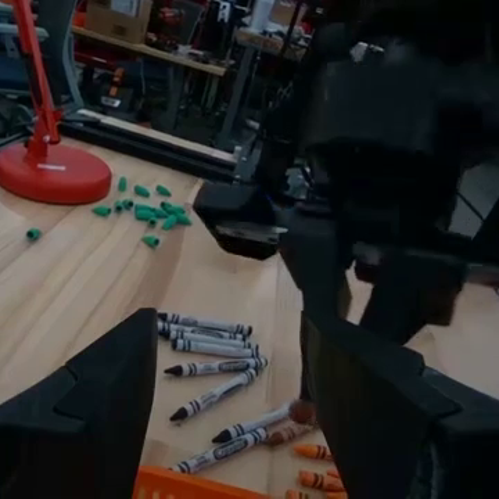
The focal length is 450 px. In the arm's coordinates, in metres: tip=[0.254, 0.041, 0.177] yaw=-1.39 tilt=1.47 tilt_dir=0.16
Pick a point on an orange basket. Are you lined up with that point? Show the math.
Orange basket: pixel (155, 477)
Spot straight below the gripper: below the picture
Gap right in the picture ≈ 0.001 m
Gap up in the picture ≈ 0.057 m
Picture right, in the arm's axes = (cos(yaw), sin(yaw)) = (cos(-1.39), sin(-1.39)) = (0.180, -0.984)
Picture up, in the arm's axes = (-sin(yaw), cos(yaw)) = (0.984, 0.180)
Move = gap right × picture right + gap up × picture up = 0.001 × (0.180, -0.984) + 0.057 × (0.984, 0.180) = (0.056, 0.009) m
Target = tip + move = (0.254, 0.041) + (0.056, 0.009) = (0.310, 0.050) m
Distance to move = √(0.056² + 0.009²) = 0.057 m
Lined up (within 0.02 m)? 0.057 ≥ 0.02, so no
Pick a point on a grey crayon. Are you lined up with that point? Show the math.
Grey crayon: pixel (171, 318)
Spot straight below the gripper: below the picture
Gap right in the picture ≈ 0.006 m
Gap up in the picture ≈ 0.251 m
Picture right, in the arm's axes = (cos(yaw), sin(yaw)) = (cos(-1.39), sin(-1.39)) = (0.180, -0.984)
Picture up, in the arm's axes = (-sin(yaw), cos(yaw)) = (0.984, 0.180)
Move = gap right × picture right + gap up × picture up = 0.006 × (0.180, -0.984) + 0.251 × (0.984, 0.180) = (0.248, 0.039) m
Target = tip + move = (0.254, 0.041) + (0.248, 0.039) = (0.502, 0.080) m
Distance to move = √(0.248² + 0.039²) = 0.251 m
Lined up (within 0.02 m)? 0.251 ≥ 0.02, so no
